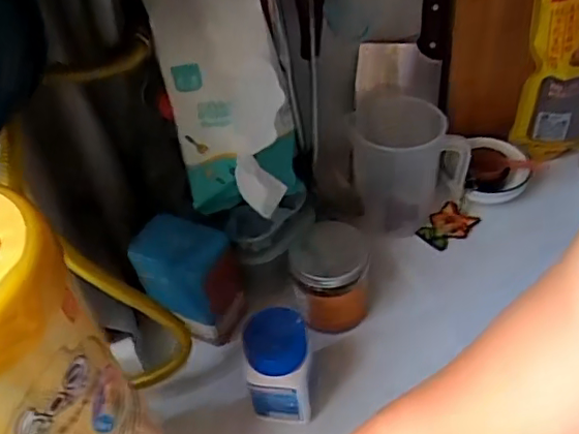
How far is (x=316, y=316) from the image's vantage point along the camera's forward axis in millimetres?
646

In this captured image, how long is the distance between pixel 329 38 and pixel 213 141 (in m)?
0.213

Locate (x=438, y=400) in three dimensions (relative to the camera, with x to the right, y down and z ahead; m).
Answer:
(0.084, 0.103, 0.334)

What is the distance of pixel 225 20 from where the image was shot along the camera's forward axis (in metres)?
0.501

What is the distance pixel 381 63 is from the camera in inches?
29.03

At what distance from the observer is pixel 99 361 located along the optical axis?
1.118 feet

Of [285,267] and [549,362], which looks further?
[285,267]

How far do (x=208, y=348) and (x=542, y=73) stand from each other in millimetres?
513

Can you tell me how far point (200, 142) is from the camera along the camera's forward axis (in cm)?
54.9

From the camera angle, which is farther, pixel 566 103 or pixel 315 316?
pixel 566 103

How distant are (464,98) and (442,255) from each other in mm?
211

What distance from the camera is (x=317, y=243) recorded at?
64.4 centimetres

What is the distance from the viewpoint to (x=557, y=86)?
727 millimetres

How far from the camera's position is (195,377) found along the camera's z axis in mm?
633

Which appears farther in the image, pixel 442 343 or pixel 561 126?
pixel 561 126

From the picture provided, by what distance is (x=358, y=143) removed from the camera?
0.697 m

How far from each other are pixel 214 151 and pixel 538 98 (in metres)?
0.434

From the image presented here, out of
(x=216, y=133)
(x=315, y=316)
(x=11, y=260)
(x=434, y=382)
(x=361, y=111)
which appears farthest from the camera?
(x=361, y=111)

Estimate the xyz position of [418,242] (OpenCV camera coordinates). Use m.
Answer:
(0.160, 0.031, 0.739)

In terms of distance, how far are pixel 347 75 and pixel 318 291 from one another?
28.5 cm

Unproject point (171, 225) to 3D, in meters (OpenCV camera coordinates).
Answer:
(-0.118, 0.009, 0.595)

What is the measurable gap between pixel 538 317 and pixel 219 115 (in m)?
0.329

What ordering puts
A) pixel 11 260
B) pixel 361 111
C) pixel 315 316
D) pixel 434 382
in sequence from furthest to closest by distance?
pixel 361 111
pixel 315 316
pixel 434 382
pixel 11 260
